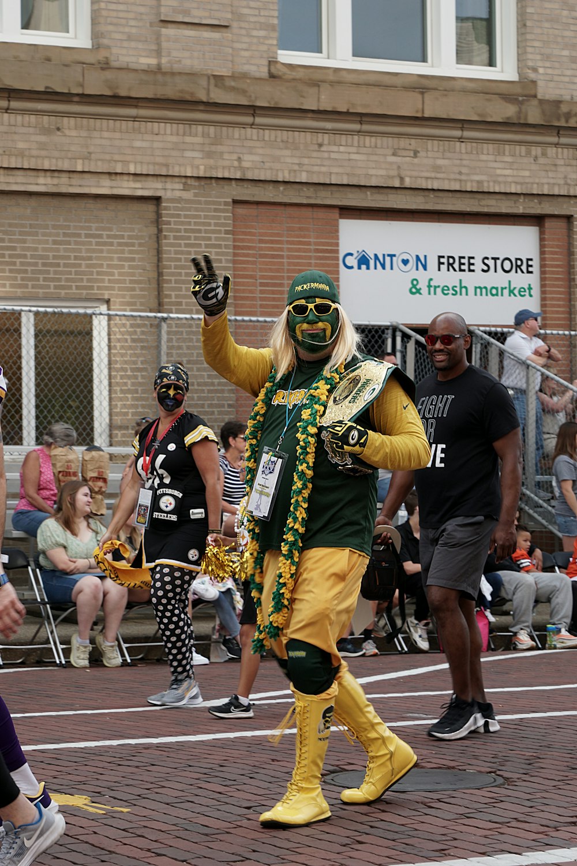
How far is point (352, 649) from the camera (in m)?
11.945
